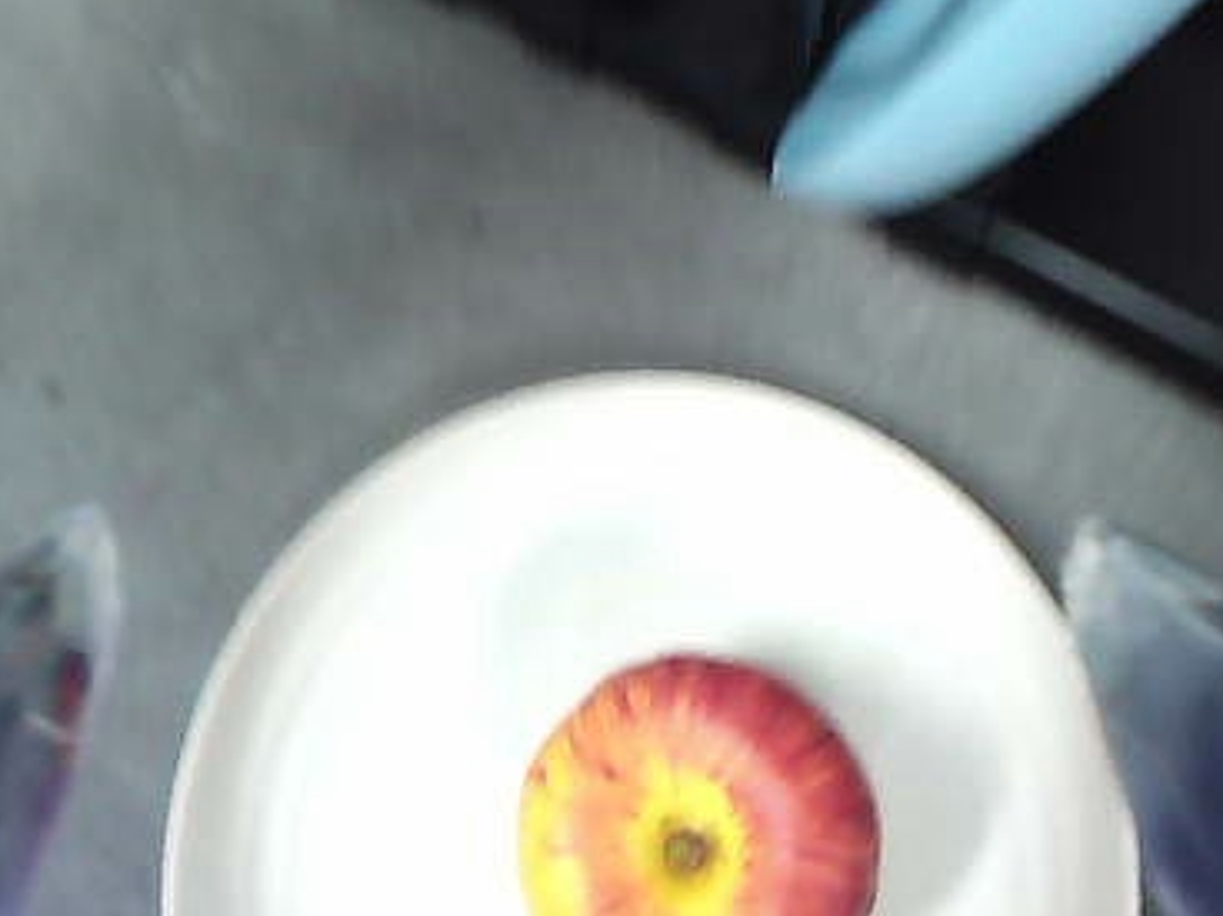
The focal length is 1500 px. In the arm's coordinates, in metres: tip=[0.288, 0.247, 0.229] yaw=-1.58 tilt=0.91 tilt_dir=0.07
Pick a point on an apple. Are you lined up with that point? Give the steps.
Apple: at (698, 831)
Going straight down, the gripper lands at: (670, 870)
Offset right in the image ~ 0.005 m
Offset up in the image ~ 0.006 m
Image right, in the arm's axes = (cos(yaw), sin(yaw)) = (cos(-1.58), sin(-1.58)) = (-0.009, -1.000)
Image up, in the arm's axes = (-sin(yaw), cos(yaw)) = (1.000, -0.009)
Move = offset right * image right + offset up * image up = 0.005 * (-0.009, -1.000) + 0.006 * (1.000, -0.009) = (0.006, -0.005) m
Goal = tip + move = (0.288, 0.247) + (0.006, -0.005) = (0.294, 0.242) m
Distance to move = sqrt(0.006**2 + (-0.005)**2) = 0.008 m
Lined up (within 0.02 m)? 0.008 < 0.02, so yes
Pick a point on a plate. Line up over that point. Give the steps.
Plate: at (378, 784)
Going straight down, the gripper lands at: (670, 870)
Offset right in the image ~ -0.067 m
Offset up in the image ~ 0.027 m
Image right, in the arm's axes = (cos(yaw), sin(yaw)) = (cos(-1.58), sin(-1.58)) = (-0.009, -1.000)
Image up, in the arm's axes = (-sin(yaw), cos(yaw)) = (1.000, -0.009)
Move = offset right * image right + offset up * image up = -0.067 * (-0.009, -1.000) + 0.027 * (1.000, -0.009) = (0.028, 0.067) m
Goal = tip + move = (0.288, 0.247) + (0.028, 0.067) = (0.316, 0.314) m
Distance to move = sqrt(0.028**2 + 0.067**2) = 0.073 m
Lined up already (within 0.02 m)? 0.073 >= 0.02, so no
